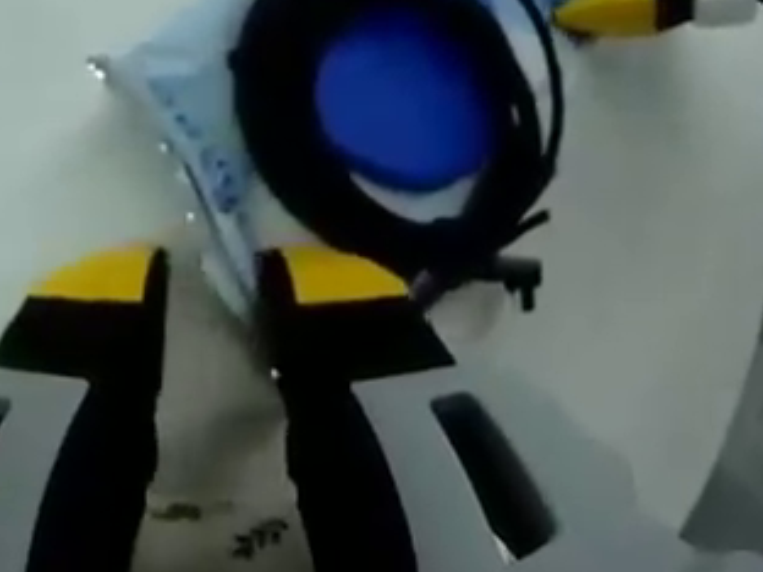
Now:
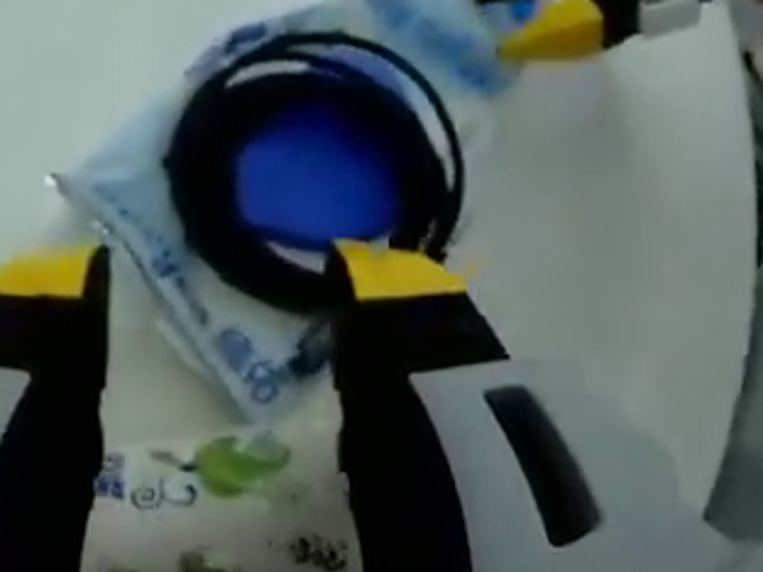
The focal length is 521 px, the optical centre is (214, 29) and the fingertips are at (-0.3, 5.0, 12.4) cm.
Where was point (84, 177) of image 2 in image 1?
[135, 67]
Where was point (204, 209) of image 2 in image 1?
[274, 123]
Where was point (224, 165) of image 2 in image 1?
[304, 70]
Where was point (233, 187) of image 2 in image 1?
[313, 98]
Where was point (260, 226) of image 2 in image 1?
[340, 150]
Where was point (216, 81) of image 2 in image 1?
out of view
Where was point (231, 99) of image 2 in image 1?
out of view
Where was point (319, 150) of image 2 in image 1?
[408, 62]
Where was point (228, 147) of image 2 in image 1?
[309, 49]
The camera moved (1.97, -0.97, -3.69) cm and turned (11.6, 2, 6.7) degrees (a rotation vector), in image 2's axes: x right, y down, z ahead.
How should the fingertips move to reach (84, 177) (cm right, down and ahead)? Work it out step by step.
In image 1: (135, 67)
Lens distortion: too large to triangulate
Estimated depth ≈ 16.6 cm
Right of the camera ≈ -4.4 cm
Down from the camera ≈ 5.0 cm
Offset = (right, down, depth) − fingertips = (-4.4, 5.0, 16.6) − (-0.3, 5.0, 12.4) = (-4.1, 0.0, 4.2) cm
Between the fingers? no
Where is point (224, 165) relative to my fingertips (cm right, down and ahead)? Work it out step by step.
In image 1: (304, 70)
Lens distortion: small
Corrected for the turn = (304, 70) rotated by (-11.6, -2, -6.7) degrees = (299, 168)
Shift in x = 299 − 224 = 75 px
Pixels from centre = 299 − 214 = 85 px
Depth = (focal length × move right − pixels from centre × move ahead) ÷ shift = (521 × 1.97 − 85 × (-3.69)) ÷ 75 = (1026.37 − (-313.65)) ÷ 75 = 1340.02 ÷ 75 = 17.9 cm
Right of the camera = (x − centre x) × depth ÷ focal length = (224 − 214) × 17.9 ÷ 521 = 0.3 cm
Down from the camera = (y − centre y) × depth ÷ focal length = (165 − 29) × 17.9 ÷ 521 = 4.7 cm
Offset = (right, down, depth) − fingertips = (0.3, 4.7, 17.9) − (-0.3, 5.0, 12.4) = (0.6, -0.3, 5.5) cm
Between the fingers? no
